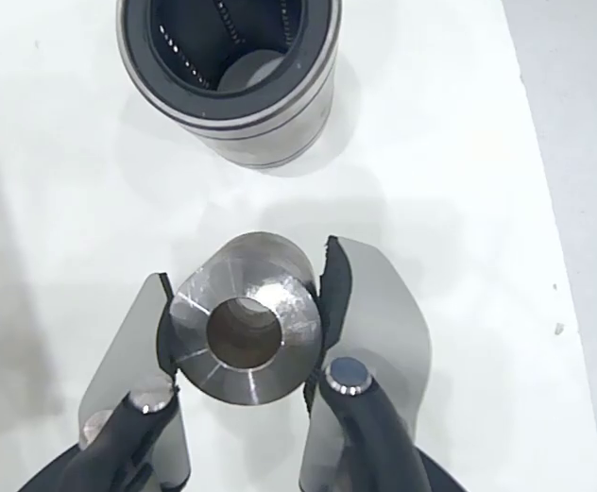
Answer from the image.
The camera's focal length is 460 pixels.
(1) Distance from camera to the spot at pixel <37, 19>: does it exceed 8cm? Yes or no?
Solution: yes
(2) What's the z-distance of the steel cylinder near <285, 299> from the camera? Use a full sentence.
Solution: The distance from the camera to the steel cylinder near <285, 299> comes out to 9.7cm.
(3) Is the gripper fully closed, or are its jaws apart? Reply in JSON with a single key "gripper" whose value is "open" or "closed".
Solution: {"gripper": "open"}
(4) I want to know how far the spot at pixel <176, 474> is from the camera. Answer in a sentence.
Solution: In this image, the depth of the spot at pixel <176, 474> is roughly 9.0cm.
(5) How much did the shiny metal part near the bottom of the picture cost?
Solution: I can't tell its price from the photo.
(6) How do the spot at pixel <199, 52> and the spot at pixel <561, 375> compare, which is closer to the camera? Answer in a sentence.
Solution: Out of the spot at pixel <199, 52> and the spot at pixel <561, 375>, closest to the camera is the spot at pixel <199, 52>.
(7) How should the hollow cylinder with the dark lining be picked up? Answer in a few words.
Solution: Grip its outer wall, avoiding the lining.
